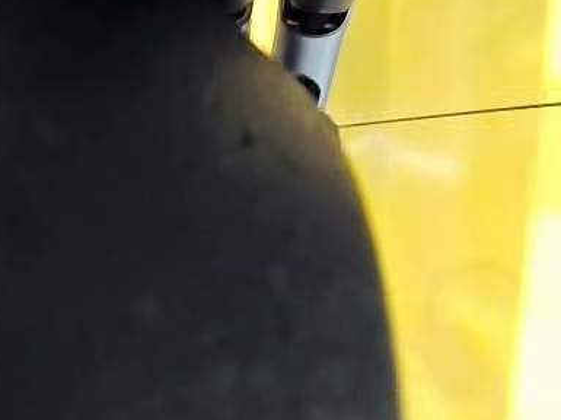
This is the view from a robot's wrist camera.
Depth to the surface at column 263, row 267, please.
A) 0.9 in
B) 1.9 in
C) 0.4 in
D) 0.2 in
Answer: B
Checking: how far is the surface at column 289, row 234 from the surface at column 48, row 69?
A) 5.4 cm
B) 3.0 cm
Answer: B
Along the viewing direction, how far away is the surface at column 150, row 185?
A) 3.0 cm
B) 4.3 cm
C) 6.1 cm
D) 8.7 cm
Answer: B
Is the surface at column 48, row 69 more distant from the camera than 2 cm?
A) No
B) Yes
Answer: B
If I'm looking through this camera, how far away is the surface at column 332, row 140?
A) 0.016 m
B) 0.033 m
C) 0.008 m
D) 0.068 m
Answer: D
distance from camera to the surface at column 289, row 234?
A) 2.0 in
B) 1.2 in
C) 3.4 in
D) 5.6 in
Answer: A
